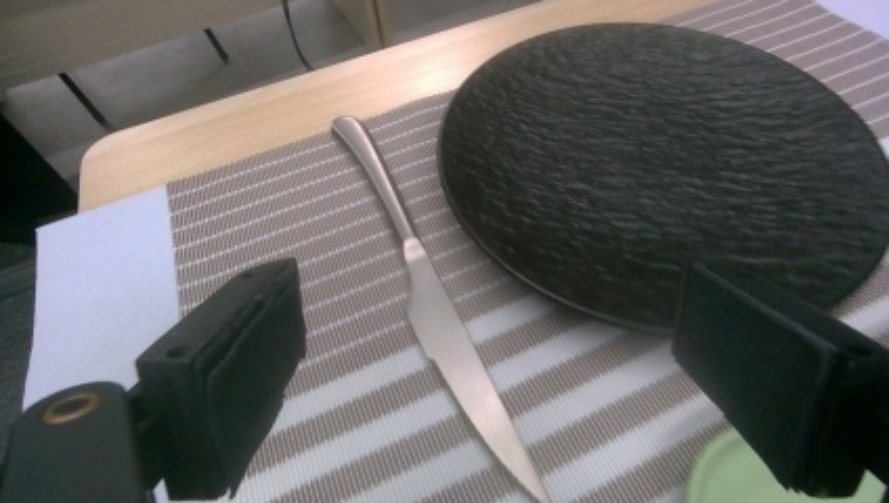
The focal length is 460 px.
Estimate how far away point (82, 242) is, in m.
0.242
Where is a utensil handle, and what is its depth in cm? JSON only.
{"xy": [351, 130], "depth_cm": 26.4}
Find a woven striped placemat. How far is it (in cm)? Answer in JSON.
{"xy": [372, 441], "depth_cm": 17.6}
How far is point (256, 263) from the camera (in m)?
0.226
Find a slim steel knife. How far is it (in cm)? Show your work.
Pixel: (437, 323)
Edge pixels: (411, 325), (451, 305)
Apparent size = √((451 - 411)² + (325 - 305)²) = 45 px
Real size ≈ 1.9 cm
Depth = focal length × real size / apparent size = 460 × 1.9 / 45 = 19.4 cm
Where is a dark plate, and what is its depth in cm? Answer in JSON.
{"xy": [648, 151], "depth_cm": 23.4}
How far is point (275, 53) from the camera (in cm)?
137.9
